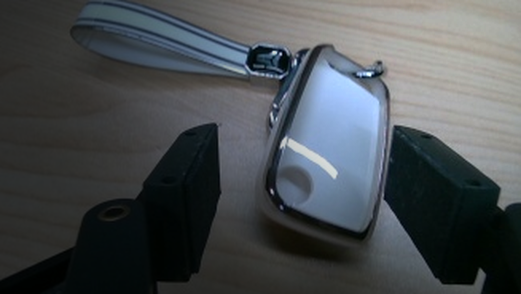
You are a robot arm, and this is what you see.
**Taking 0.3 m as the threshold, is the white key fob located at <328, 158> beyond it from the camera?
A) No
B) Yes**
A

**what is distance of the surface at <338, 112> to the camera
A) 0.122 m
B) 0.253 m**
A

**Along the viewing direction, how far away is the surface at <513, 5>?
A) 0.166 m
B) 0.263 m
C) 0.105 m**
A

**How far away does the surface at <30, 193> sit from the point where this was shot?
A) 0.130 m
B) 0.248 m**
A

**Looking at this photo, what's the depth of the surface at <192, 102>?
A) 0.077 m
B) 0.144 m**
B

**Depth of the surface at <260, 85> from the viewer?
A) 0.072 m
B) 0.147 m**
B

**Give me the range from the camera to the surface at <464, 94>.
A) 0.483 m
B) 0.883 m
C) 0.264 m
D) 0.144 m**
D

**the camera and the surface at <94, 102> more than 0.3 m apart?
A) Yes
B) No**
B

